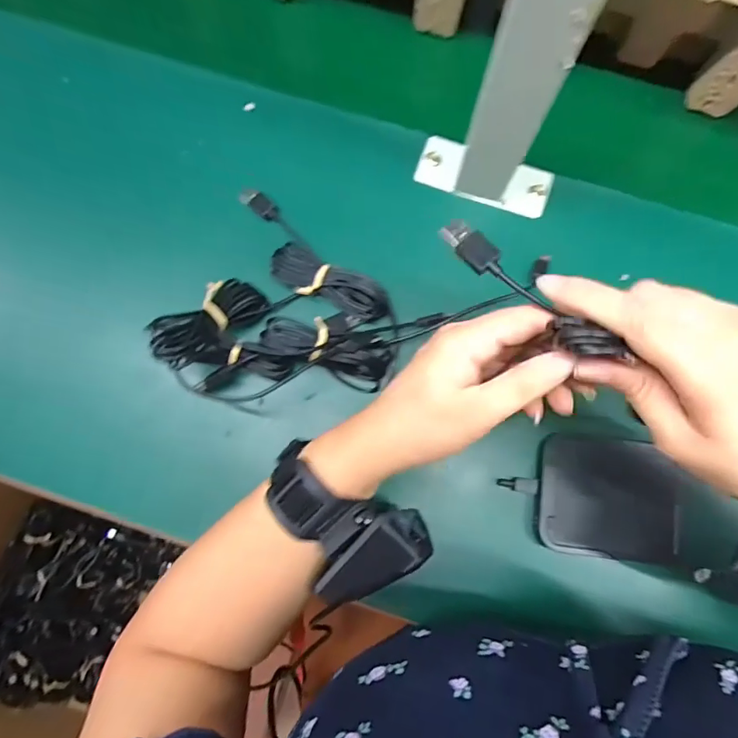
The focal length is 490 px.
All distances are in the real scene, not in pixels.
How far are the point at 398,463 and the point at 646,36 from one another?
39.2 centimetres

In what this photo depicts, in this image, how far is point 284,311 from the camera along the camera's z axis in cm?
35.4

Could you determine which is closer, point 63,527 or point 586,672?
point 586,672

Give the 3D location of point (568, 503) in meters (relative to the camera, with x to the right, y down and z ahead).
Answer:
(0.144, 0.097, 0.355)

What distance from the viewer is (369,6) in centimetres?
42.1

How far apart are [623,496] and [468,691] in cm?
20.4

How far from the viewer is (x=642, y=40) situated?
38.7 cm

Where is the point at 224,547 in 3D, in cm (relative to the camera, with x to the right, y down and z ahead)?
(-8.3, 10.3, 28.3)

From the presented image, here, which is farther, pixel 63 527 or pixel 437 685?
pixel 63 527

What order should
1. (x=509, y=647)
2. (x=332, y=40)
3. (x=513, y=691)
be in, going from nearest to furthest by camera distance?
(x=513, y=691) → (x=509, y=647) → (x=332, y=40)

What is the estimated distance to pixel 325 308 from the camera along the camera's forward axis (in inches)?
14.20

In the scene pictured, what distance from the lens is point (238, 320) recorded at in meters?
0.349

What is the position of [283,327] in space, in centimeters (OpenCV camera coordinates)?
(-5.9, -2.9, 34.0)

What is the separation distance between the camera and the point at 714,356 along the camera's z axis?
201 mm

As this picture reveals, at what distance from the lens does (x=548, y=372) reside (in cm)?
23.7

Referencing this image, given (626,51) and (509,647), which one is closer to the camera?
(509,647)

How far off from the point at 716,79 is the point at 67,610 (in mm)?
969

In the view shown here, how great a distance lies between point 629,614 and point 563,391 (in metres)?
0.204

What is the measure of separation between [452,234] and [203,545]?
0.225m

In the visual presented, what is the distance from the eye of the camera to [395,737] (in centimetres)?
19.1

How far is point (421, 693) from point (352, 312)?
23.6 cm

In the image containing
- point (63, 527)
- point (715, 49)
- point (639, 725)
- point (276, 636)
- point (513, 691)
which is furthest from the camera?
point (63, 527)

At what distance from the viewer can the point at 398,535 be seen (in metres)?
0.250
